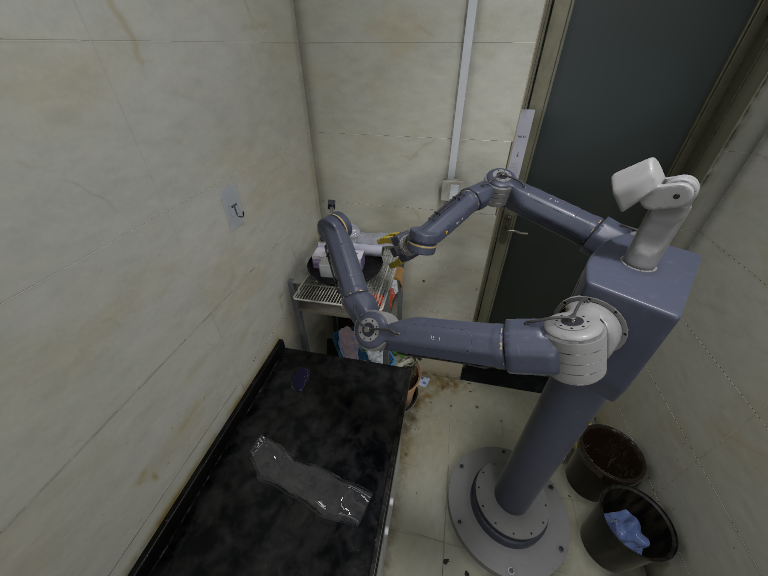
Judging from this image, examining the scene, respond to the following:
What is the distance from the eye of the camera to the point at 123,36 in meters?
0.575

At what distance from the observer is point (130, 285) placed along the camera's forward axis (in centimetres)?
64.7

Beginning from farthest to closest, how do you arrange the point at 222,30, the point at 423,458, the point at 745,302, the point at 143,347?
the point at 423,458
the point at 745,302
the point at 222,30
the point at 143,347

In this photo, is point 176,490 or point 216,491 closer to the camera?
point 176,490

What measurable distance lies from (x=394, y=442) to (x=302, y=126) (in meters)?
1.222

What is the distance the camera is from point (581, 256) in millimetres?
1586

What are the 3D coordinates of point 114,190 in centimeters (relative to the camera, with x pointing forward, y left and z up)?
(59.3, 50.0, 18.1)

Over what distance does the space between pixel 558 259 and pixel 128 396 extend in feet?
5.736

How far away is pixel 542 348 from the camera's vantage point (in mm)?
611

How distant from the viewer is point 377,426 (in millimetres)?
1060

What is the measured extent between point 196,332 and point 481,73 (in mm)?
1233

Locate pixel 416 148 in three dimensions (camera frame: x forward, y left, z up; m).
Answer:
(1.306, -0.133, 0.570)

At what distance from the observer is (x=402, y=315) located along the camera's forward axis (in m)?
1.868

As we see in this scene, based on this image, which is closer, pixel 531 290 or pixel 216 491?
pixel 216 491

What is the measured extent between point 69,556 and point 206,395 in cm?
38.1

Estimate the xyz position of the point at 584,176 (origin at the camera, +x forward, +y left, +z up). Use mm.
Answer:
(1372, -860, 478)

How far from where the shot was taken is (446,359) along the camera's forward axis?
73.6 centimetres

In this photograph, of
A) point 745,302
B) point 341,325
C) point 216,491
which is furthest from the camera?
point 341,325

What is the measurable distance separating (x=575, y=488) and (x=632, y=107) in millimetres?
1698

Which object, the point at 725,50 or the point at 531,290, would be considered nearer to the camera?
the point at 725,50

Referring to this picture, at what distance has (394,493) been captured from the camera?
148.5 cm

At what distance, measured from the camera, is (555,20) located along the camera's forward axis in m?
1.094

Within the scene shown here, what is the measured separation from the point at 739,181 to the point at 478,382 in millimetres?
1520
